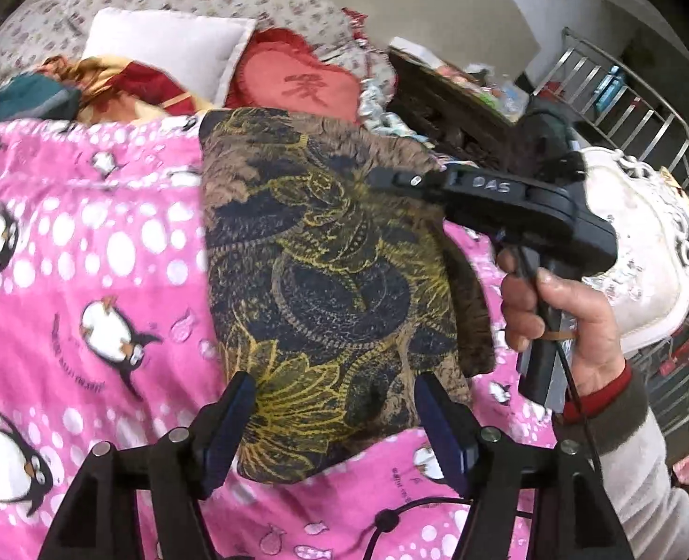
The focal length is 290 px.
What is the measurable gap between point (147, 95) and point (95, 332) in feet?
1.539

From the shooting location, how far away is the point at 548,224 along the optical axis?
0.126 metres

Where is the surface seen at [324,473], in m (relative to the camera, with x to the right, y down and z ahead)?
(-0.012, 0.119, 0.148)

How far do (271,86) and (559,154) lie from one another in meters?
0.650

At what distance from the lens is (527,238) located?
147 millimetres

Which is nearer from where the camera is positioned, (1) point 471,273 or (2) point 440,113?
(1) point 471,273

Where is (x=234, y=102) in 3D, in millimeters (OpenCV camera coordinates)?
(-254, -428, 556)

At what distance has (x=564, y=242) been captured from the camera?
0.129 m

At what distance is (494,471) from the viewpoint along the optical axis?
55mm

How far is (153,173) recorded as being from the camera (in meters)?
0.244

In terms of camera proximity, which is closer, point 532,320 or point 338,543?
point 338,543

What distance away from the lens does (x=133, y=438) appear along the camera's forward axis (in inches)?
4.11

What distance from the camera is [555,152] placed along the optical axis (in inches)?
5.24

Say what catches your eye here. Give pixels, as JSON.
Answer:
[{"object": "small garment", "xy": [332, 285]}]

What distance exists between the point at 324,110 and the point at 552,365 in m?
0.680

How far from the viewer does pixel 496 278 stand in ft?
1.710

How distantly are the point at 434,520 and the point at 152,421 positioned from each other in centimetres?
20.3

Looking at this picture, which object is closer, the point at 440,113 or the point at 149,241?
the point at 149,241
